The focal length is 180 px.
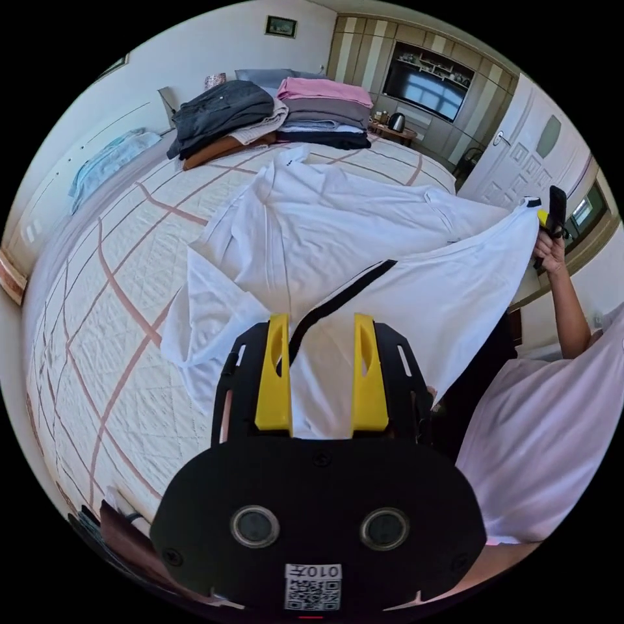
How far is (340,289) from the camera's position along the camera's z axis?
0.760ft

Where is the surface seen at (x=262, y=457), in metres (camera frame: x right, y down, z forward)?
(-0.016, 0.043, 0.046)

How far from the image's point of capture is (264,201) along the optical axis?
0.291 meters

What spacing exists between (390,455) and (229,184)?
1.606 feet

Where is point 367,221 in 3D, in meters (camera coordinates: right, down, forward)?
(0.093, -0.173, 0.289)

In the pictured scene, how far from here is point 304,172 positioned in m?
0.343

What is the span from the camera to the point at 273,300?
21.6 centimetres

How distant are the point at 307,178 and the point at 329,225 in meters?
0.173

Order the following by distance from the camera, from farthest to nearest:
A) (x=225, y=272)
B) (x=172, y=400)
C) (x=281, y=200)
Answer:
(x=281, y=200) > (x=225, y=272) > (x=172, y=400)

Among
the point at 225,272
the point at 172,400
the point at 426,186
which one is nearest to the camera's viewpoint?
the point at 172,400

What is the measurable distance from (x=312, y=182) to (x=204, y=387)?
416 mm

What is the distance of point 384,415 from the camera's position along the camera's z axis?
0.063 metres

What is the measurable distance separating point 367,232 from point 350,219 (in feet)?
0.129

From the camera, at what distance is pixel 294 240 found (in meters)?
0.254

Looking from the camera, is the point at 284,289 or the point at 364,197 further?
the point at 364,197

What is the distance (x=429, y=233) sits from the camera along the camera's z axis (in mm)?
300

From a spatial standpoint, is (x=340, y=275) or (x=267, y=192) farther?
(x=267, y=192)

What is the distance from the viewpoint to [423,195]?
0.360 metres

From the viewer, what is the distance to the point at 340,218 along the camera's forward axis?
285 mm

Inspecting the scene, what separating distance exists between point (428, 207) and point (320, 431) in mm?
499

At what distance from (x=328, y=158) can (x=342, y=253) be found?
14.84 inches

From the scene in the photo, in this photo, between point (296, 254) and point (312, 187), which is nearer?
point (296, 254)

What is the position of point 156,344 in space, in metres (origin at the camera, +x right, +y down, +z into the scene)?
(-0.209, 0.033, 0.185)
